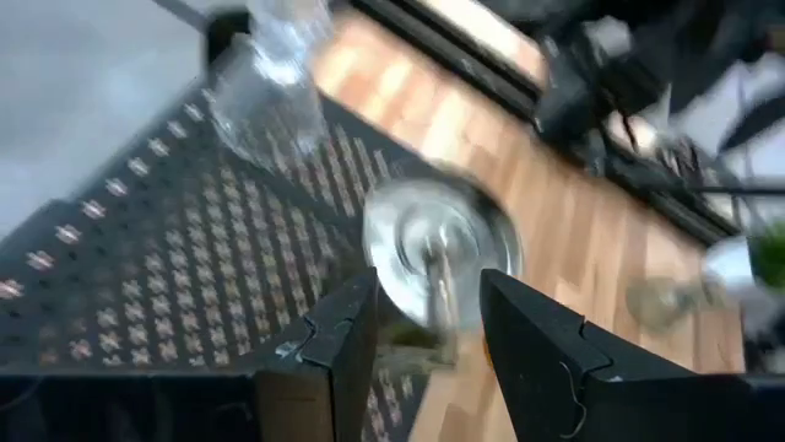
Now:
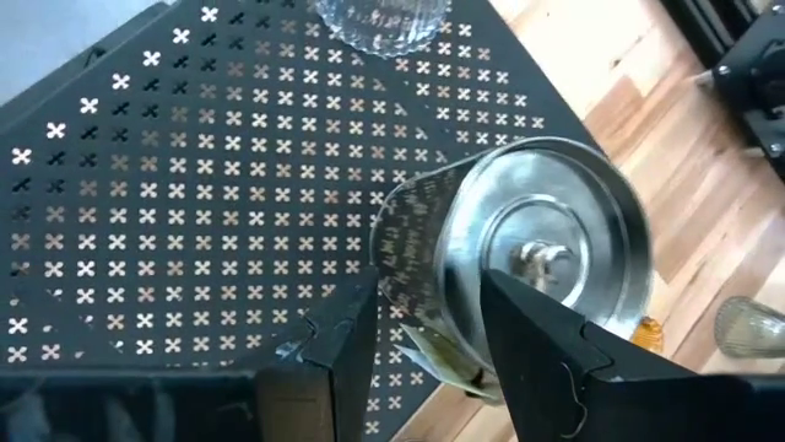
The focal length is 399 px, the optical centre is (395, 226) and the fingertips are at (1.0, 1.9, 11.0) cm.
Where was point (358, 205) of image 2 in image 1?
[298, 281]
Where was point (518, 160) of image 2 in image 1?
[401, 189]
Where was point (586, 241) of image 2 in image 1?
[468, 227]
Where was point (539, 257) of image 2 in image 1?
[439, 245]
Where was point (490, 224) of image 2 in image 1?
[396, 232]
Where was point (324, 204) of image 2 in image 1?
[270, 290]
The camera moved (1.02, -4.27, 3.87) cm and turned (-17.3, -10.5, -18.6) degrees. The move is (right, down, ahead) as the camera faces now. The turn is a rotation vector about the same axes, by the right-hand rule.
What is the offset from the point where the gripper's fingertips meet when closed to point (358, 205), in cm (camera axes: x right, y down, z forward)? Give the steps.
In image 1: (298, 281)
Lens distortion: small
Corrected for the turn = (298, 281) rotated by (17.3, 10.5, 18.6) degrees = (379, 140)
Parallax in y = 140 - 205 = -65 px
Pixels from centre = 140 - 226 = -86 px
Depth = (focal length * move down - pixels from centre * move ahead) / parallax = (399 * (-4.27) - (-86) * 3.87) / (-65) = (-1703.73 - (-332.82)) / (-65) = -1370.91 / (-65) = 21.1 cm
Right of the camera = (x - centre x) * depth / focal length = (358 - 395) * 21.1 / 399 = -2.0 cm
Down from the camera = (y - centre y) * depth / focal length = (205 - 226) * 21.1 / 399 = -1.1 cm
From the fingertips = (right, down, depth) - fingertips = (-2.0, -1.1, 21.1) - (1.0, 1.9, 11.0) = (-3.0, -3.0, 10.1) cm
Between the fingers? no
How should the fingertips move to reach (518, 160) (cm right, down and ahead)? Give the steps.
In image 1: (401, 189)
Lens distortion: small
Corrected for the turn = (401, 189) rotated by (17.3, 10.5, 18.6) degrees = (511, 76)
Parallax in y = 76 - 160 = -84 px
Pixels from centre = 76 - 226 = -150 px
Depth = (focal length * move down - pixels from centre * move ahead) / parallax = (399 * (-4.27) - (-150) * 3.87) / (-84) = (-1703.73 - (-580.5)) / (-84) = -1123.23 / (-84) = 13.4 cm
Right of the camera = (x - centre x) * depth / focal length = (518 - 395) * 13.4 / 399 = 4.1 cm
Down from the camera = (y - centre y) * depth / focal length = (160 - 226) * 13.4 / 399 = -2.2 cm
From the fingertips = (right, down, depth) - fingertips = (4.1, -2.2, 13.4) - (1.0, 1.9, 11.0) = (3.1, -4.1, 2.4) cm
Between the fingers? no
